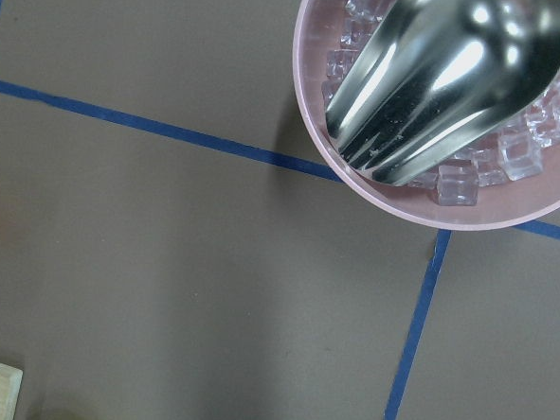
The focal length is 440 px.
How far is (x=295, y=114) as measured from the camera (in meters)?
0.35

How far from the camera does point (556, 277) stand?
345mm

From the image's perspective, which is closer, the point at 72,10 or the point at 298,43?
the point at 298,43

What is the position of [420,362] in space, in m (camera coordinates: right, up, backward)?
(0.113, -0.124, -0.355)

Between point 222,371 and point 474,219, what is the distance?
0.761 feet

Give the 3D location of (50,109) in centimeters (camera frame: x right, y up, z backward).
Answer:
(-19.1, 8.4, -36.2)

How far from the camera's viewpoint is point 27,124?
36.4 cm

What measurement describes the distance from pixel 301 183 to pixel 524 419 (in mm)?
260

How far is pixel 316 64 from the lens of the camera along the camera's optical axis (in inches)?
11.20

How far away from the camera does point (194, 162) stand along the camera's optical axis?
357 millimetres

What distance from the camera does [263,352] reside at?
1.188ft

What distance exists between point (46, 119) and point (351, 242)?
0.27m

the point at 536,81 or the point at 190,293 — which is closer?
the point at 536,81

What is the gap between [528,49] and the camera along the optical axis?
250 millimetres

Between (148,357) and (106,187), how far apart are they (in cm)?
14.7

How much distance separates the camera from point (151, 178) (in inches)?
14.18

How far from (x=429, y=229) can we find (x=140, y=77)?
264 millimetres

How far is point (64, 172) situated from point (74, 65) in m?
0.09

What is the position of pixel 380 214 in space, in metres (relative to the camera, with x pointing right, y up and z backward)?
(0.080, -0.003, -0.351)

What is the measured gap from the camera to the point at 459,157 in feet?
0.98
